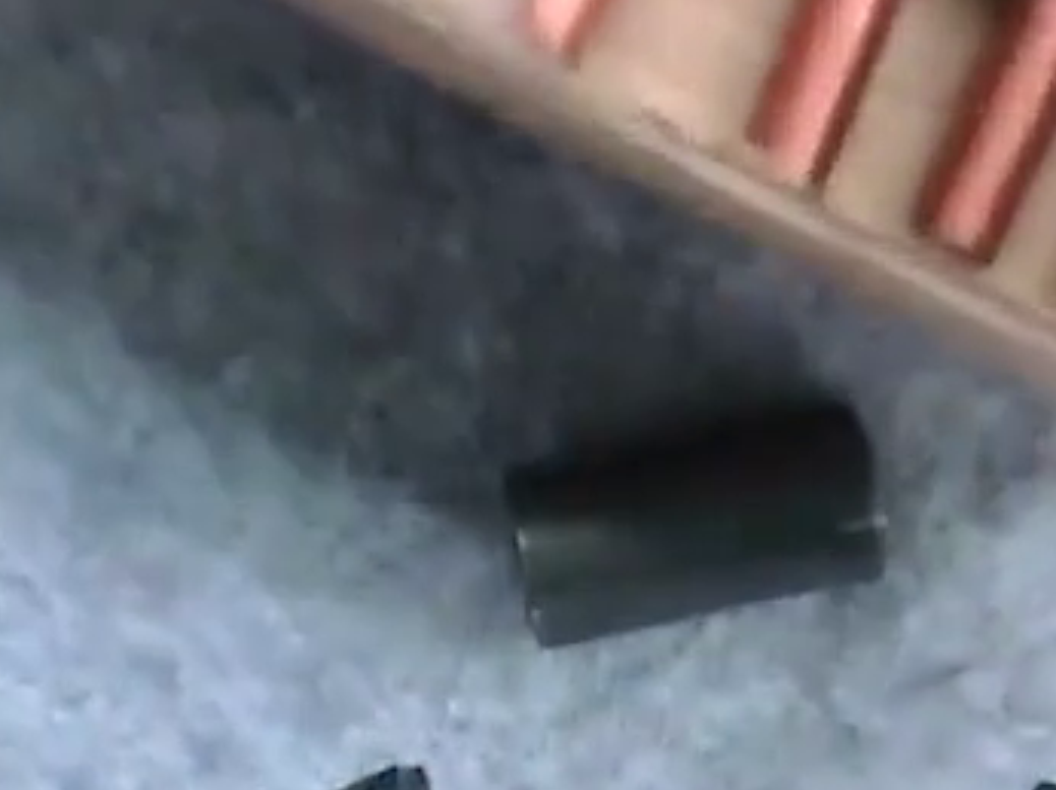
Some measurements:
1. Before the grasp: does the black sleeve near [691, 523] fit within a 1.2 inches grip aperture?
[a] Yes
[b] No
a
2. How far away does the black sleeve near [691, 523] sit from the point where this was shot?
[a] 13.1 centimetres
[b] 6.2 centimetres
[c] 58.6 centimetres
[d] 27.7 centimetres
a
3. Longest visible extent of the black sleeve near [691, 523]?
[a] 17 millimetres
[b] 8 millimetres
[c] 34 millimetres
c
